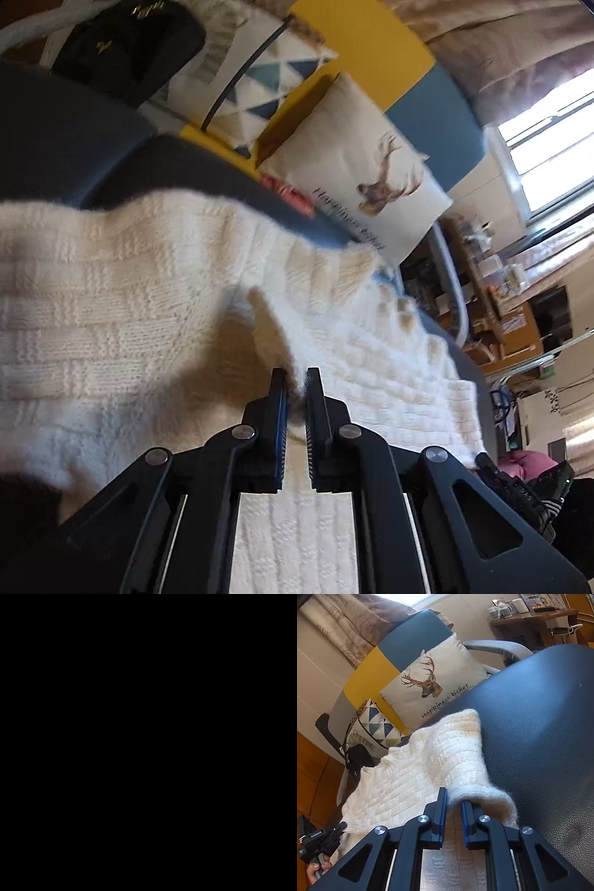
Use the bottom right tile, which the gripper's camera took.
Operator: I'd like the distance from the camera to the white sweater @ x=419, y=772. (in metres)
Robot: about 0.193 metres
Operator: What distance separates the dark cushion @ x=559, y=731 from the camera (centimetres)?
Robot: about 12.0 centimetres
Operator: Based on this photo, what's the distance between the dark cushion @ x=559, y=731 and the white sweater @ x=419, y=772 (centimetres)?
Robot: about 19.0 centimetres
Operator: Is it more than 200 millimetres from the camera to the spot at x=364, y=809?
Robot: yes
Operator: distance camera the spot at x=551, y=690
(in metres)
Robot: about 0.155 metres
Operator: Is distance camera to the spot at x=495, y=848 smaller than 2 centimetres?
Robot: no
